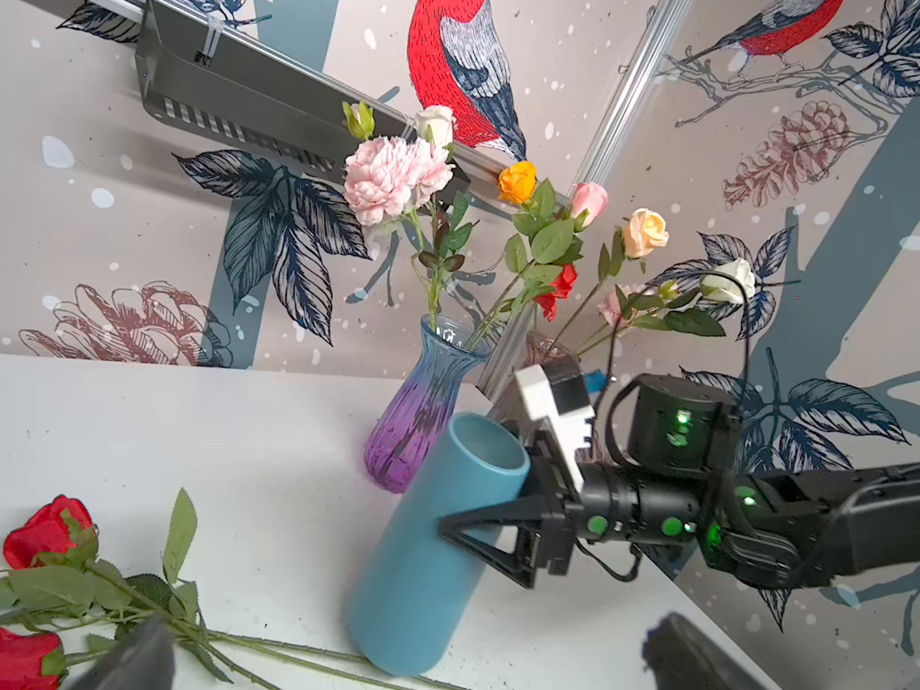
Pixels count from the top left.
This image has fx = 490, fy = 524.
To switch this shot from landscape to portrait, suppose you rotate it a quarter turn to the right, clockwise. Would the teal cylinder vase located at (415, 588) then sit above or below the leaf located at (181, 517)?
(1) below
(2) above
(1) below
For an arm entering from the left edge of the camera's view, which of the teal cylinder vase or the leaf is first in line?
(1) the teal cylinder vase
(2) the leaf
(2) the leaf
